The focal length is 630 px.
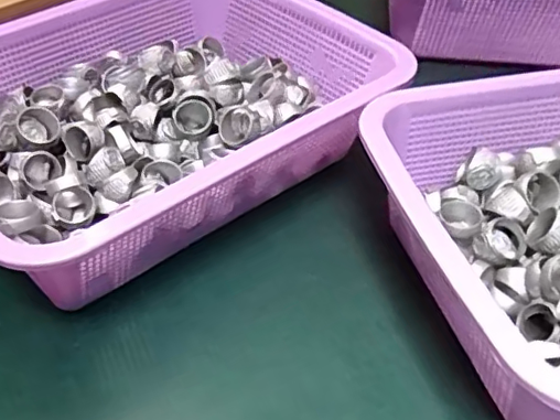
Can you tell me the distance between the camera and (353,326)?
0.366m

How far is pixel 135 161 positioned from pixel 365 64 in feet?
0.580

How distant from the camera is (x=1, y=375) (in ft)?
1.032

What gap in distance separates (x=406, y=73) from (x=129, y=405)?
265mm

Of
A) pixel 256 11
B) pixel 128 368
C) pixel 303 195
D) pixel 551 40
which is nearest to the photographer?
pixel 128 368

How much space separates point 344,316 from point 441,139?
0.131 metres

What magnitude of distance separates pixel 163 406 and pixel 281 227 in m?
0.151

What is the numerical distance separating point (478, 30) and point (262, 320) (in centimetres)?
33.7

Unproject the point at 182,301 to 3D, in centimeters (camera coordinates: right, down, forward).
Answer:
(-5.7, 5.3, 35.9)

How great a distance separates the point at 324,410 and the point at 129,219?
0.141 metres

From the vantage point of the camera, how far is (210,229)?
396mm

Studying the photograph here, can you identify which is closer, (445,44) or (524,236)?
(524,236)

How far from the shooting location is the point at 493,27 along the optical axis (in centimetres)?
55.8

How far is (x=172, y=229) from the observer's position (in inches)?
13.75

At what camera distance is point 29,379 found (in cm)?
31.3

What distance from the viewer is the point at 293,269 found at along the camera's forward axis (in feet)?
1.274

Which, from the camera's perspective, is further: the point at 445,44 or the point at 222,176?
the point at 445,44

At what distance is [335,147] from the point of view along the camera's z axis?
43.9 cm

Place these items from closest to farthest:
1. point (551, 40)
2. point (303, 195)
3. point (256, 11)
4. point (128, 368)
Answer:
point (128, 368) < point (303, 195) < point (256, 11) < point (551, 40)

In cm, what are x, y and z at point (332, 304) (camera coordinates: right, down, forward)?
(3.0, 5.6, 37.4)

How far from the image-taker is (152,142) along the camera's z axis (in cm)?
41.8

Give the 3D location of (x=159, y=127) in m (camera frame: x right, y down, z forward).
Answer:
(-0.081, -0.055, 0.420)

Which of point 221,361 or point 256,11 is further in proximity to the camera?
point 256,11
